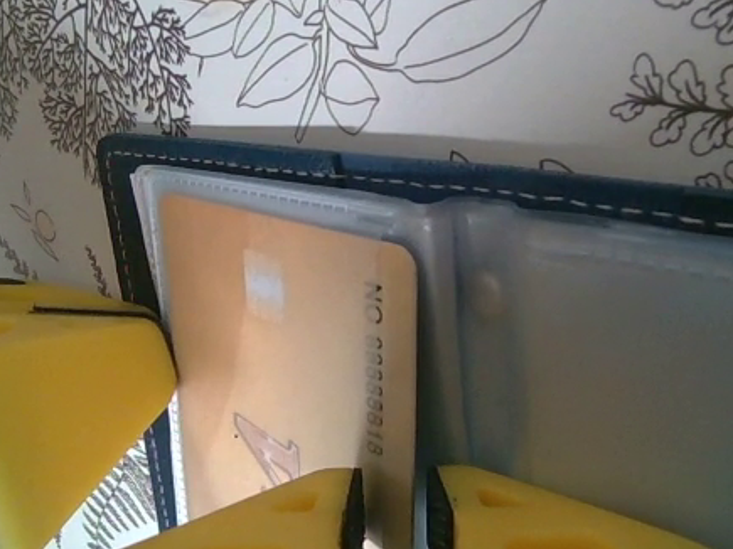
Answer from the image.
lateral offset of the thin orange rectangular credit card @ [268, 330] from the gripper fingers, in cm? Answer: left by 2.0 centimeters
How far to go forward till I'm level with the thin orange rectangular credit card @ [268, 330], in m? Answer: about 0.020 meters
